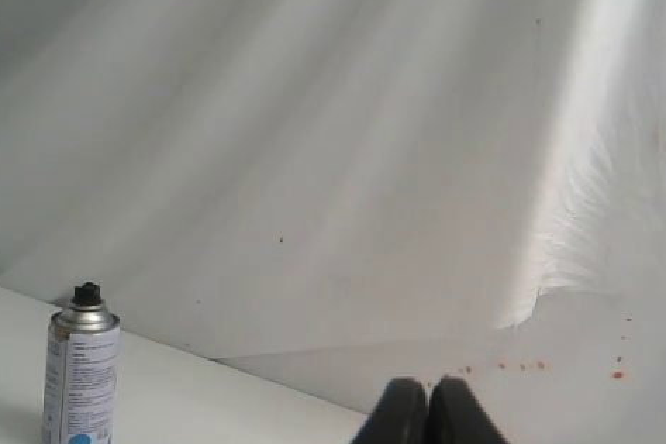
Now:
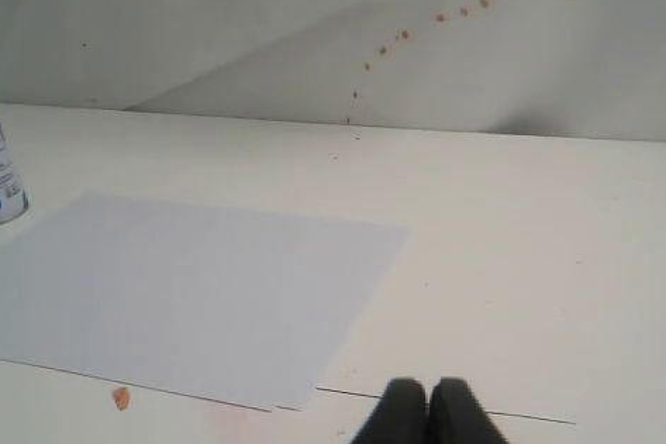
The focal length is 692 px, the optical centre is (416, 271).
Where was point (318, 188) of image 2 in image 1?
out of view
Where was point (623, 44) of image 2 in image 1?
[655, 430]
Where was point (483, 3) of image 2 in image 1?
[540, 365]
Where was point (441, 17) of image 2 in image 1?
[502, 365]
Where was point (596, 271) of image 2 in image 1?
out of view
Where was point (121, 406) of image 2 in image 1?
out of view
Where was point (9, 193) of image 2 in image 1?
[100, 436]
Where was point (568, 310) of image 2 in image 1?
out of view
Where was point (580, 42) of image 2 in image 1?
[618, 418]
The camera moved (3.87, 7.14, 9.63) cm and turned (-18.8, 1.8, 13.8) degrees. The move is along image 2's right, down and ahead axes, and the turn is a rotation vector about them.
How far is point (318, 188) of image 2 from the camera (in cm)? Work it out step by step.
In image 1: out of view, so can't triangulate
Depth ≈ 62.4 cm
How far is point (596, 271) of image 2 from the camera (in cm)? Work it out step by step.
In image 1: out of view, so can't triangulate
Depth ≈ 49.1 cm
